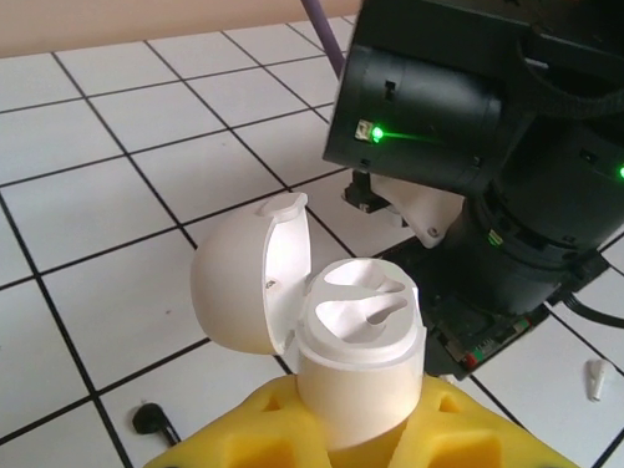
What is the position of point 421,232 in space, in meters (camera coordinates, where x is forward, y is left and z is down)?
(0.244, -0.055, -0.001)

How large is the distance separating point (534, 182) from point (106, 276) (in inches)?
10.88

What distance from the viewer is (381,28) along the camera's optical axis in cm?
14.7

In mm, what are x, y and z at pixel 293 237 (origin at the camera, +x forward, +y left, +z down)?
(105, 4, 1)

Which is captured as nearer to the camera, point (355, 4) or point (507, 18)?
point (507, 18)

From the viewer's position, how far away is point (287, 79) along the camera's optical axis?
570 mm

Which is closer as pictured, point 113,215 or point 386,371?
point 386,371

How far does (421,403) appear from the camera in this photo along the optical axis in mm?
78

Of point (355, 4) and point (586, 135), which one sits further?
point (355, 4)

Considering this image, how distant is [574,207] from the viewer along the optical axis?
6.68 inches

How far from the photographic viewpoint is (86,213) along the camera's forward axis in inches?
14.79

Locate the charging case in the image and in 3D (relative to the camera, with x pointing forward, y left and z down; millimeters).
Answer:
(359, 351), at (72, -7, 17)

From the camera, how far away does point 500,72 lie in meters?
0.150

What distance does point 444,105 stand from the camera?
0.502 feet

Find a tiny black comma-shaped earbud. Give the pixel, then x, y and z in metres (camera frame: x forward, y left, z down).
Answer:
(151, 418), at (0.265, 0.085, 0.098)

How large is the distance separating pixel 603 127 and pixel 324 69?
0.487 meters

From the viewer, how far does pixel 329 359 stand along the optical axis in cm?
7.4

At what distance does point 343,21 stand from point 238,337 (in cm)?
71.6
